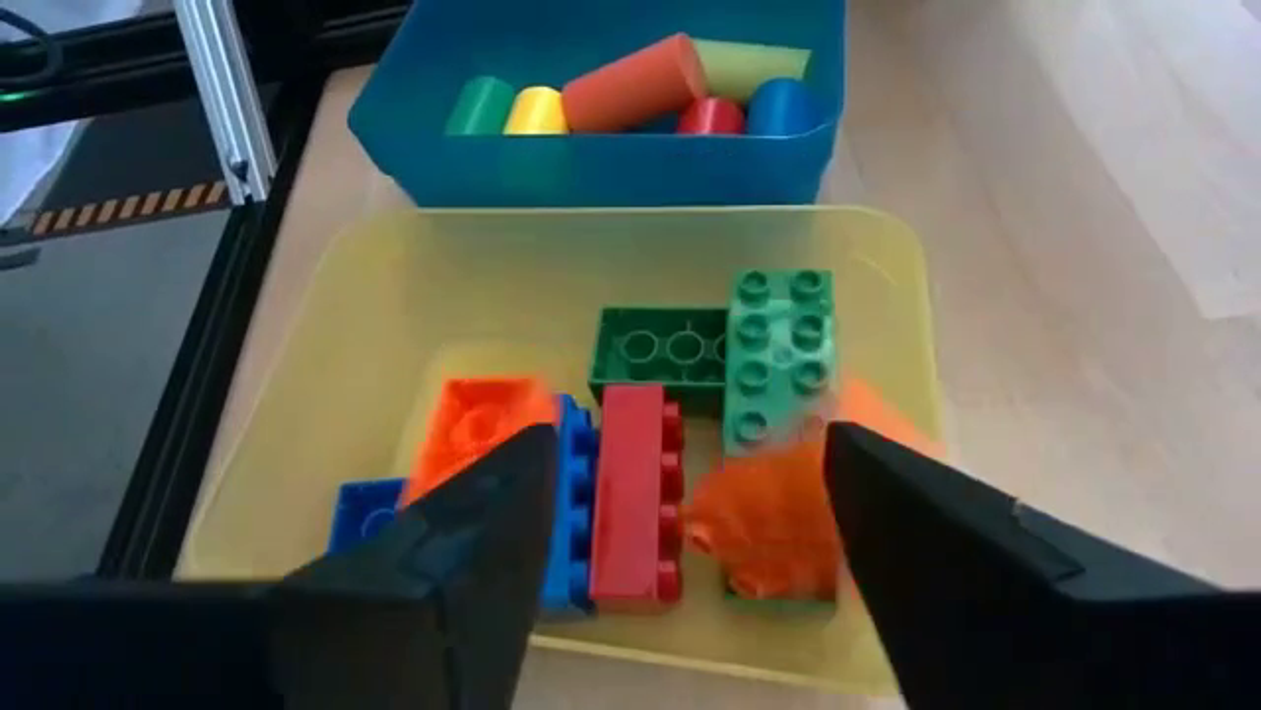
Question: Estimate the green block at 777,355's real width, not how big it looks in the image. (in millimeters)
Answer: Approx. 31 millimeters.

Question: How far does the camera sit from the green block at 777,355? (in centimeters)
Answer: Approx. 18.5 centimeters.

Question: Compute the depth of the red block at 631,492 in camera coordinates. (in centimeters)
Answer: Approx. 18.1 centimeters.

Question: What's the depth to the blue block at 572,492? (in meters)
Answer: Approx. 0.185 meters.

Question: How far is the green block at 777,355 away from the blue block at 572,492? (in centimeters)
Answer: Approx. 7.1 centimeters.

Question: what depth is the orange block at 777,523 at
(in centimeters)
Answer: Approx. 16.6 centimeters.

